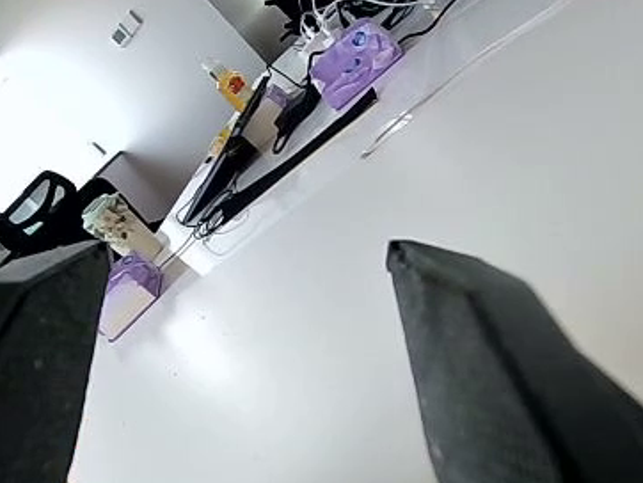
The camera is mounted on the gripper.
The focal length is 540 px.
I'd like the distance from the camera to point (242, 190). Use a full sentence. From the viewpoint of this photo, point (242, 190) is 31.4 inches away.
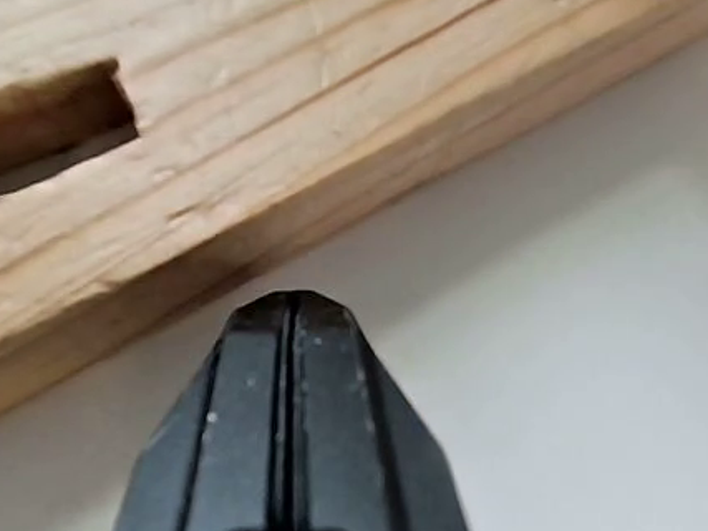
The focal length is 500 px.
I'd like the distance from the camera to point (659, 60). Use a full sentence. From the viewpoint of this photo, point (659, 60) is 5.5 inches away.
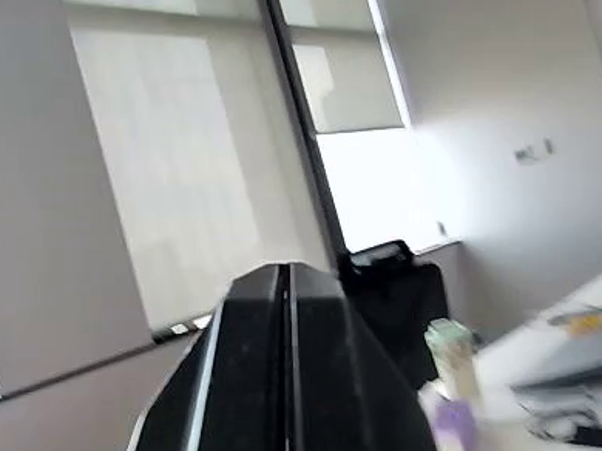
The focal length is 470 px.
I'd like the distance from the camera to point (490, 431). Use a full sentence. From the viewpoint of this photo, point (490, 431) is 30.7 inches away.
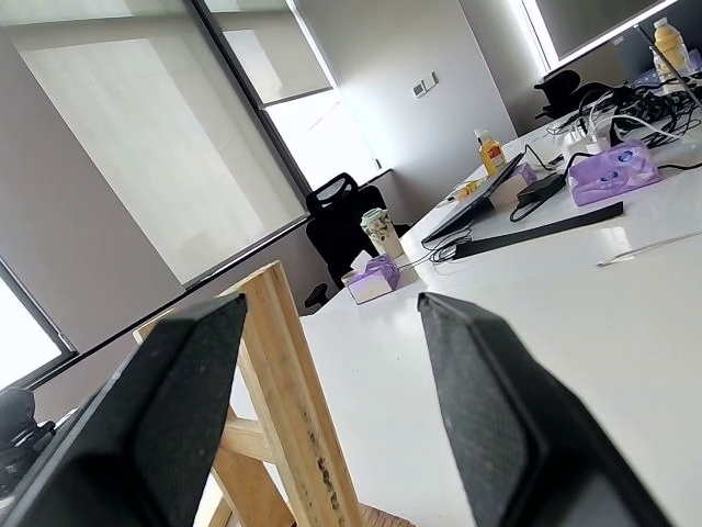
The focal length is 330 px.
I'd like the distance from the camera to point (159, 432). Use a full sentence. From the viewpoint of this photo, point (159, 432) is 2.4 inches away.
